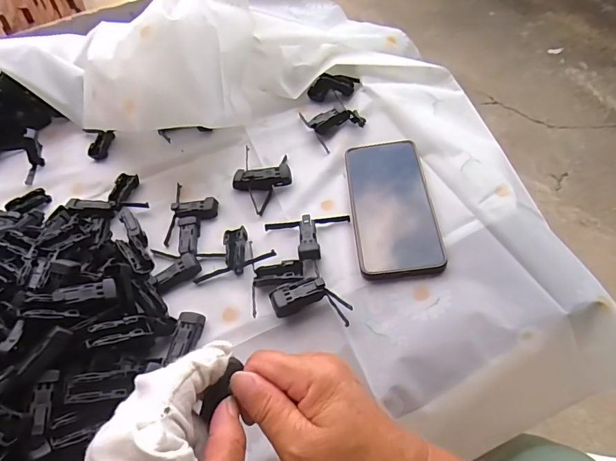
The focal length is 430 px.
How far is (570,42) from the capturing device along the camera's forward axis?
146.3 centimetres

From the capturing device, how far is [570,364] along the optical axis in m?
0.335

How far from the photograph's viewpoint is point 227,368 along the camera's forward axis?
0.252 m

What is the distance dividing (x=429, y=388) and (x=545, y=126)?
1.167 m

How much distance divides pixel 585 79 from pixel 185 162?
4.619 ft

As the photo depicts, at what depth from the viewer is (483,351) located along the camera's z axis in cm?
33.6

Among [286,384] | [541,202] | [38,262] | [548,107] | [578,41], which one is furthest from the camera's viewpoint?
[578,41]

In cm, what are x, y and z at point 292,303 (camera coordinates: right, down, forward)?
(-1.3, 6.2, 36.5)

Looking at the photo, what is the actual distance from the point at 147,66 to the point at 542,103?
1.188 meters

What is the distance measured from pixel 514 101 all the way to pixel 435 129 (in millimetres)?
977

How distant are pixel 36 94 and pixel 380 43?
0.470 metres

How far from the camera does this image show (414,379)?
0.332m

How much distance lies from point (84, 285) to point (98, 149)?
24.9 cm

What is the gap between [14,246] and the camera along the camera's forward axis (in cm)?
39.0

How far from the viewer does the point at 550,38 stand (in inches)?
58.53

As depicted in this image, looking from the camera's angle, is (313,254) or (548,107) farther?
(548,107)

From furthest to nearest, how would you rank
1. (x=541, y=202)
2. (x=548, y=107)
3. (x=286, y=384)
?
(x=548, y=107) > (x=541, y=202) > (x=286, y=384)

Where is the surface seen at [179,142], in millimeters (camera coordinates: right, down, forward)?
(-162, -111, 541)

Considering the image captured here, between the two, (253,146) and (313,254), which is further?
(253,146)

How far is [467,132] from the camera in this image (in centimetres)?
48.9

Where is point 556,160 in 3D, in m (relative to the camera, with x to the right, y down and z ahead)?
(0.671, -0.189, 1.157)

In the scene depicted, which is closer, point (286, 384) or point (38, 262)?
point (286, 384)

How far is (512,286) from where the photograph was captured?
1.172ft
